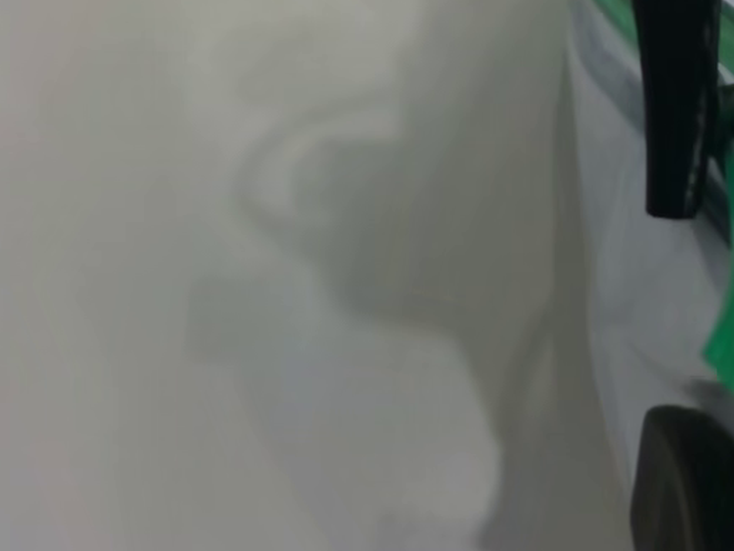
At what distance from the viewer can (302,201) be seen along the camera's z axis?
311mm

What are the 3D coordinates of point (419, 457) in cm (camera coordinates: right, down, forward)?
(1.6, 5.7, 27.3)

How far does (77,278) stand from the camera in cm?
30.9

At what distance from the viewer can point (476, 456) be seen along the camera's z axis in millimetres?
269

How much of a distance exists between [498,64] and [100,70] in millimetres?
151

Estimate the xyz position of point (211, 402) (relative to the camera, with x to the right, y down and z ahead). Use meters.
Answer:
(-0.051, 0.042, 0.288)

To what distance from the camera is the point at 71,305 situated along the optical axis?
1.003 ft

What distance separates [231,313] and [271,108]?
0.264 ft

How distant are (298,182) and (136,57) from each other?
86 millimetres

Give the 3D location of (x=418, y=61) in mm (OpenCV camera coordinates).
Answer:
(19, -80, 325)

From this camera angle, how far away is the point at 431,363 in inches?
11.15

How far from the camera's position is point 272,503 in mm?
275

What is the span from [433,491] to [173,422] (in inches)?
3.47

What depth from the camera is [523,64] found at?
31.7 cm

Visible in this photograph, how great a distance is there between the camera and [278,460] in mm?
279

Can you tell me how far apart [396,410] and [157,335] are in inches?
3.39

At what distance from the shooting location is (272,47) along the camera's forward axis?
0.335m

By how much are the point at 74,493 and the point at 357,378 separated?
0.097 metres
